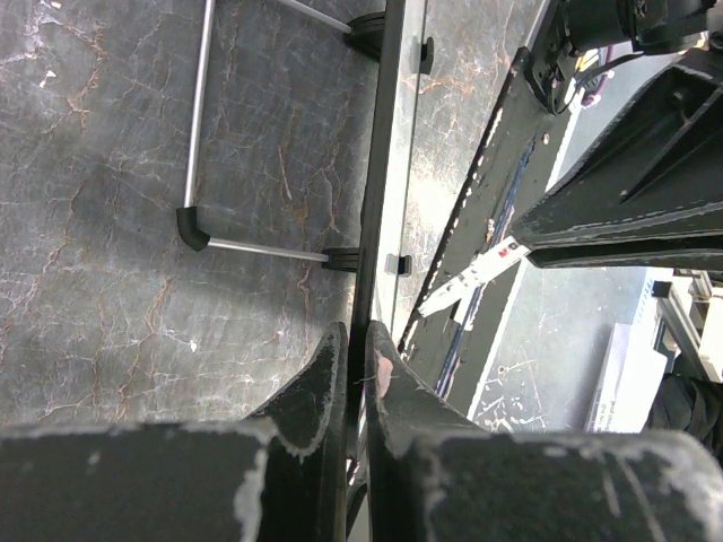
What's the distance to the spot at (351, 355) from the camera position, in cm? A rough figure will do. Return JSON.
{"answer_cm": 11}
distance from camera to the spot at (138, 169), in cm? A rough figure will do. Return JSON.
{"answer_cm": 25}
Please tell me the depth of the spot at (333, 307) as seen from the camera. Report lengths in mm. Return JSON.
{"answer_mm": 347}
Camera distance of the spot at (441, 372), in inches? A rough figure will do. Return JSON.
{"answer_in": 17}
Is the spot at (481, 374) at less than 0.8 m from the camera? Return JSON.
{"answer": true}
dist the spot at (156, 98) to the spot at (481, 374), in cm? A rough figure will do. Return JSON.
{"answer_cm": 37}
